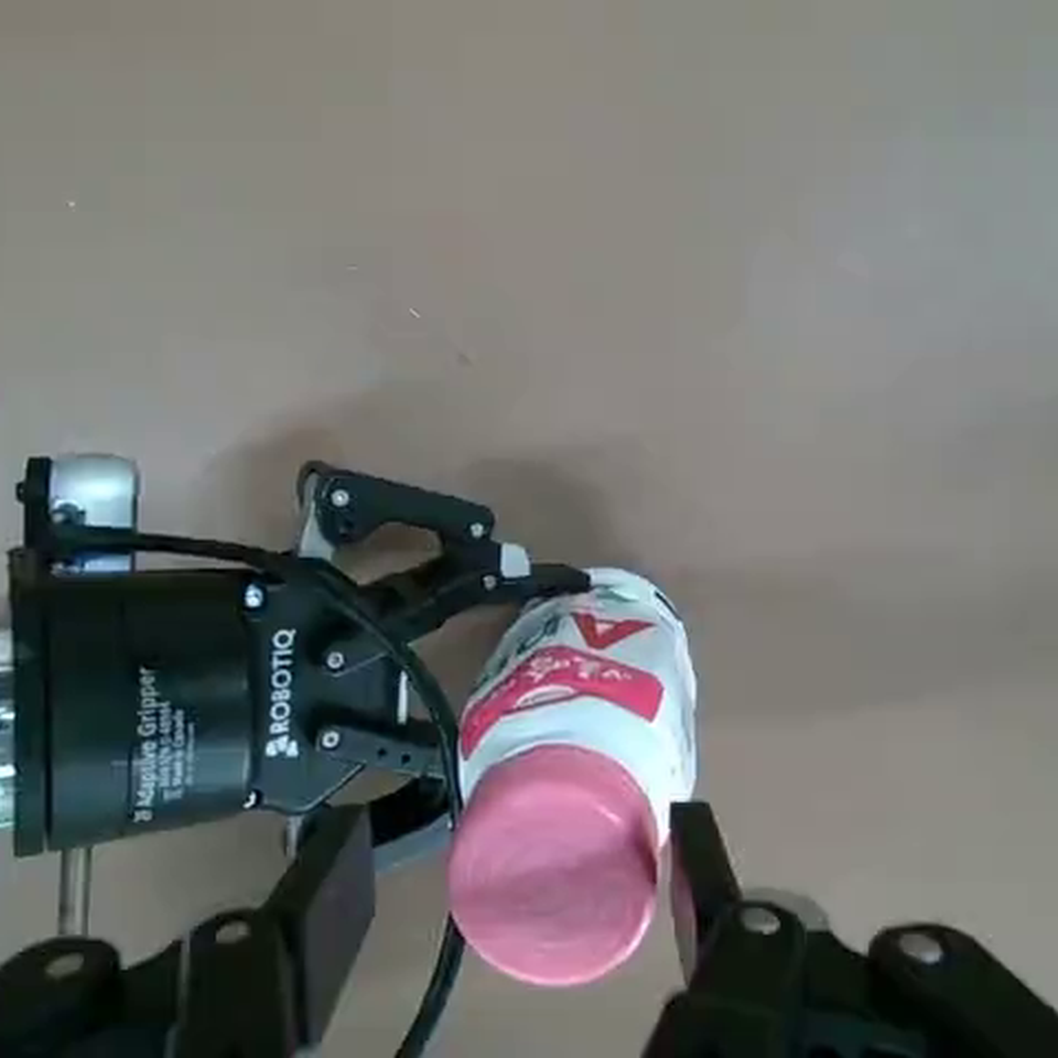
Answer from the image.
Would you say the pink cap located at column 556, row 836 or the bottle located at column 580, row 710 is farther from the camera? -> The bottle.
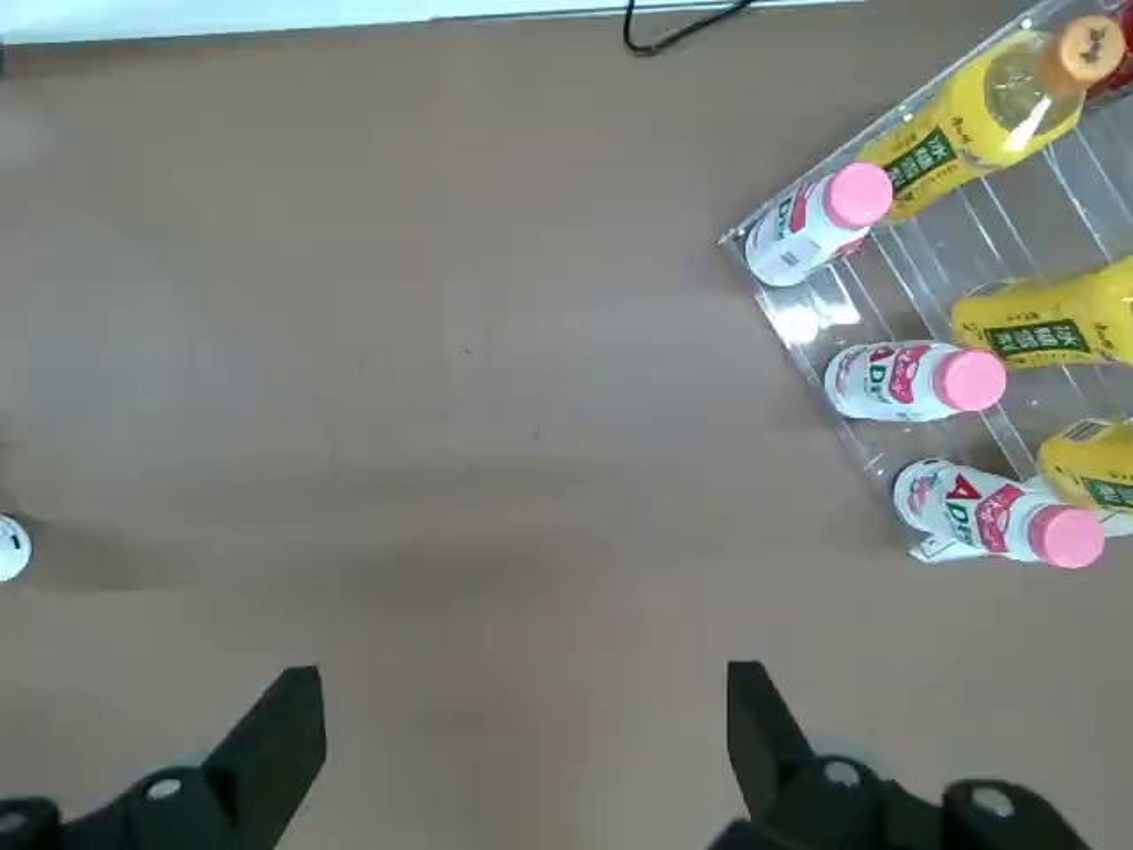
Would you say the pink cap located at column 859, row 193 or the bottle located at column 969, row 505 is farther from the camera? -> The bottle.
